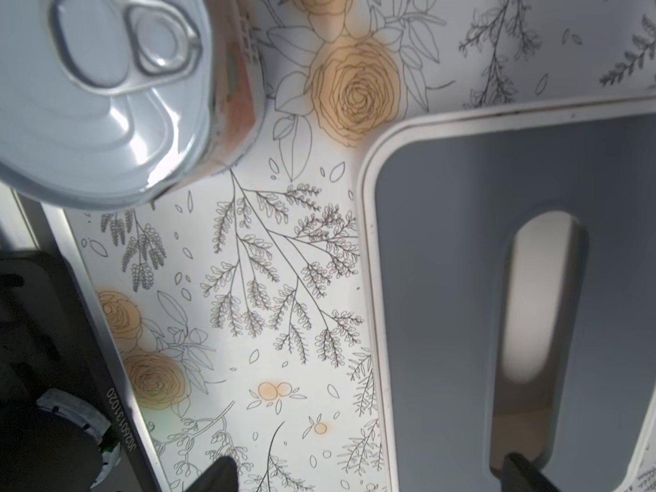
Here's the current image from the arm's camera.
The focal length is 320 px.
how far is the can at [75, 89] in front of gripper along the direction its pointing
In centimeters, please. 2.9 cm
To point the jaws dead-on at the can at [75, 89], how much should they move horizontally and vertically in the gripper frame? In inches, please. 2.8 in to the left, 3.6 in up
